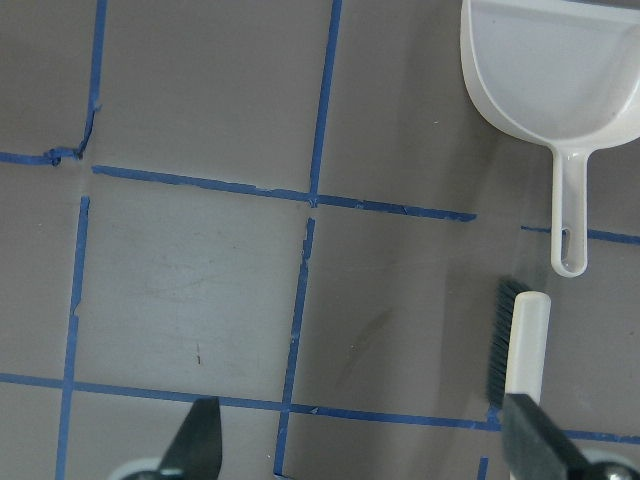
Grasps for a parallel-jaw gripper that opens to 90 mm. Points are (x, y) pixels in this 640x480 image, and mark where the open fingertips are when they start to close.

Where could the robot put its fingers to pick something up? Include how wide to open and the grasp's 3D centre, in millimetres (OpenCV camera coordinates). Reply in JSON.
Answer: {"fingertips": [[480, 334], [554, 340]], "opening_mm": 84, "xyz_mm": [214, 105, 508]}

